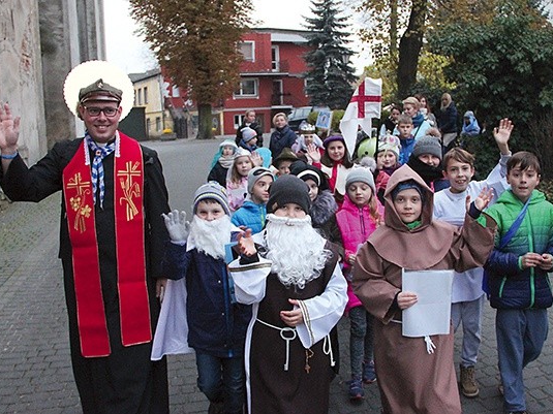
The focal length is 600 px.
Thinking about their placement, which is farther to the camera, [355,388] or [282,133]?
[282,133]

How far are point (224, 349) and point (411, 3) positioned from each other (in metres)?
19.6

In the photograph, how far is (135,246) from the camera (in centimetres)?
353

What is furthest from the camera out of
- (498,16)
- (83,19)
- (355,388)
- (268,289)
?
(83,19)

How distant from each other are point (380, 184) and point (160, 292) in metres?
3.08

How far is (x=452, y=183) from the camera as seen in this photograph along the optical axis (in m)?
4.73

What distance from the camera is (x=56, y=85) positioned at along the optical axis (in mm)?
22153

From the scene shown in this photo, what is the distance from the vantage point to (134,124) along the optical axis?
49.0m

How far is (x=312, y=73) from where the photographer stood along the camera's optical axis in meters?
49.1

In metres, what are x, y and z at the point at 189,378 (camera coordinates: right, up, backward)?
(-0.73, -1.44, -5.04)

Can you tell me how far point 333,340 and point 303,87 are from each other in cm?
5688

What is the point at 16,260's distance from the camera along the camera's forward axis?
29.9 ft

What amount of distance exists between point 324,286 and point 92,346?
140 centimetres

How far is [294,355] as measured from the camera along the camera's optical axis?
3448mm

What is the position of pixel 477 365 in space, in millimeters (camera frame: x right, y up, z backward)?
(1667, -1324, -5007)

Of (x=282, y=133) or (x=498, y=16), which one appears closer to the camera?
(x=282, y=133)

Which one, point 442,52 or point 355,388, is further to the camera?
point 442,52

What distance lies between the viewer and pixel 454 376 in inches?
141

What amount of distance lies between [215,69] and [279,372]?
36.9 meters

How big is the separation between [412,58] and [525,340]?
17931mm

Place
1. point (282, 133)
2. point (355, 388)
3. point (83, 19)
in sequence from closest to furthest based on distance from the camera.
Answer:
point (355, 388) → point (282, 133) → point (83, 19)

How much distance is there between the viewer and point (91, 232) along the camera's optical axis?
3.43 m

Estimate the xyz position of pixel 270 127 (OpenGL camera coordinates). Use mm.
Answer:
(-584, 7486, -56561)
